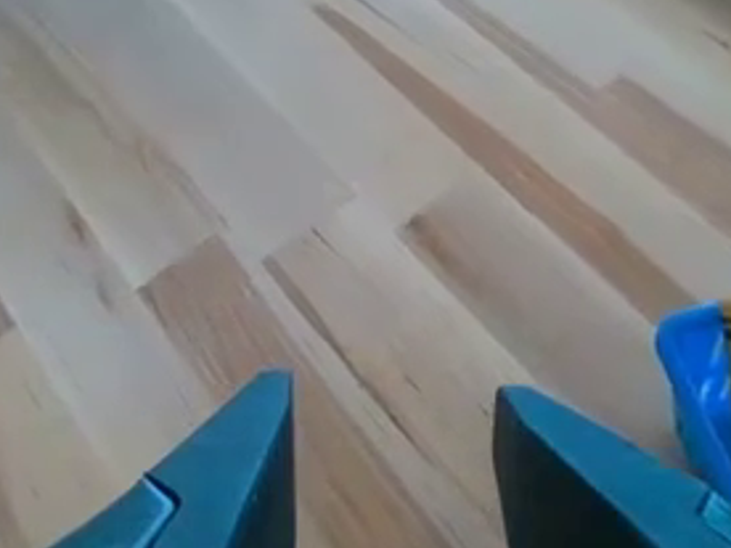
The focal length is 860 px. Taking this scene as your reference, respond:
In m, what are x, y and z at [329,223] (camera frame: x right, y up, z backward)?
(-0.014, 0.019, -0.331)

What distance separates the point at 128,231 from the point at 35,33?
12.9cm

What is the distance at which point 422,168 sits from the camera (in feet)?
1.107

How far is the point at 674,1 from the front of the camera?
1.182 ft

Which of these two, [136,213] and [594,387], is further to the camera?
[136,213]

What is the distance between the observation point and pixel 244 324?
1.033 feet

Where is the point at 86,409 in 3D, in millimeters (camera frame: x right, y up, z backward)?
(-101, -49, -306)

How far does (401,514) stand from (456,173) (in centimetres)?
13.2

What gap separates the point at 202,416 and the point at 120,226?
0.090 m

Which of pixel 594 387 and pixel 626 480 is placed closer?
pixel 626 480

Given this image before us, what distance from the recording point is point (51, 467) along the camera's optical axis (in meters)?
0.298

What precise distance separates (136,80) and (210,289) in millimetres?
115

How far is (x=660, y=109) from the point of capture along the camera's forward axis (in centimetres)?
33.6

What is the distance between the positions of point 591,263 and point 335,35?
0.499ft

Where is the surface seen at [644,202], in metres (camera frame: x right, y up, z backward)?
(0.102, 0.026, -0.319)

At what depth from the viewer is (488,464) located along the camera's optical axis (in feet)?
0.922

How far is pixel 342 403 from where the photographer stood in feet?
0.973

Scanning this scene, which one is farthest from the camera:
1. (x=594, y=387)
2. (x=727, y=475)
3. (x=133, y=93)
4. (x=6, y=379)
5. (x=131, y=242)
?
(x=133, y=93)

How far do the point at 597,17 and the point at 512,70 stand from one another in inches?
1.76

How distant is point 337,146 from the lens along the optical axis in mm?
347

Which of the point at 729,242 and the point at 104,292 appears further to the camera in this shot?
the point at 104,292

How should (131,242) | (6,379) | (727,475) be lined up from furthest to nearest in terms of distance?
1. (131,242)
2. (6,379)
3. (727,475)

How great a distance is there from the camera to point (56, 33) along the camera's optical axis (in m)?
0.397
